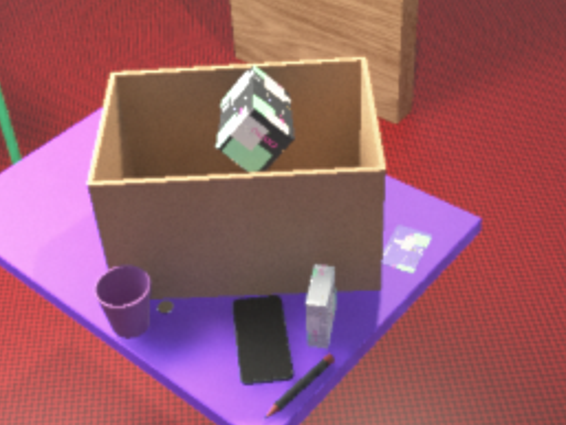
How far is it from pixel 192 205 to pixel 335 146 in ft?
1.128

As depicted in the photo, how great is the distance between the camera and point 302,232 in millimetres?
1191

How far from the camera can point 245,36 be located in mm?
2822

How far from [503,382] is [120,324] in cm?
102.7

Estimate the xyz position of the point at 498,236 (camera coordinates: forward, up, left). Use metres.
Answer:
(2.256, -0.058, -0.532)

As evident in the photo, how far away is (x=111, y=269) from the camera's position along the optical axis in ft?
3.978

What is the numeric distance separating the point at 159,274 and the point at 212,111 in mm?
280

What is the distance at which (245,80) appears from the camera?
4.209 ft

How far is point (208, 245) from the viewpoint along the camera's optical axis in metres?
1.203

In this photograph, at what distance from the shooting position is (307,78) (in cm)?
132.7

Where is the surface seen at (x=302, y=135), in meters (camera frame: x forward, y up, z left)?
(1.400, 0.122, -0.030)

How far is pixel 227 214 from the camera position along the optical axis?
1166mm

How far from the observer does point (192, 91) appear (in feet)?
4.386

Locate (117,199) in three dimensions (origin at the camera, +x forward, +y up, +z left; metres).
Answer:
(1.143, 0.017, 0.214)

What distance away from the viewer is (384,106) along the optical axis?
2601mm
